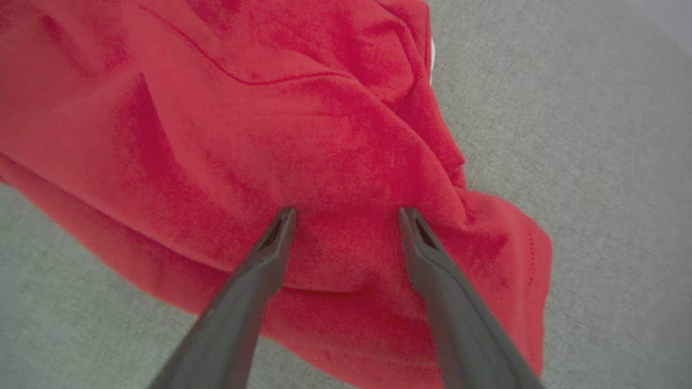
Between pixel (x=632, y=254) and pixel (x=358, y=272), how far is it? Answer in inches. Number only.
6
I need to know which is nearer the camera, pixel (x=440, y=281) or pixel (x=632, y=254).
pixel (x=440, y=281)
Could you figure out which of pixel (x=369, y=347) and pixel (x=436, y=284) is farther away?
pixel (x=369, y=347)
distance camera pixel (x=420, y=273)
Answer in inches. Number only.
3
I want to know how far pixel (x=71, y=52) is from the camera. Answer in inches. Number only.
4
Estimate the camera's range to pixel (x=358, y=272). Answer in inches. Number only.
4
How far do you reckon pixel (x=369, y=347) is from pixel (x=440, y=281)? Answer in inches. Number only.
2
